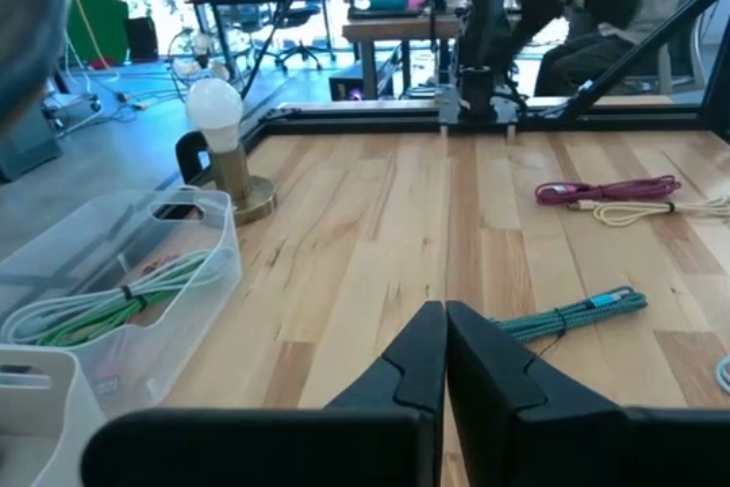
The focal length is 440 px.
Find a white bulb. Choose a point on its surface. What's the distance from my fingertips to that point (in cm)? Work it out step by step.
Where the fingertips would meet: at (446, 324), depth ≈ 11.0 cm
White bulb: at (215, 103), depth ≈ 46.0 cm
Ahead = object depth - fingertip depth = 46.0 - 11.0 = 35.0 cm
Right of the fingertips ≈ -21.1 cm
Down from the fingertips ≈ -17.1 cm
Straight-line distance = √(ahead² + right² + down²) = √(35.0² + (-21.1)² + (-17.1)²) = 44.3 cm
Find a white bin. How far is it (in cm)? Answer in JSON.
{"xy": [88, 256], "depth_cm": 39.9}
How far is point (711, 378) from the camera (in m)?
0.30
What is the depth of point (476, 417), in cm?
7.6
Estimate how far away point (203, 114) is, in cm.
46.1
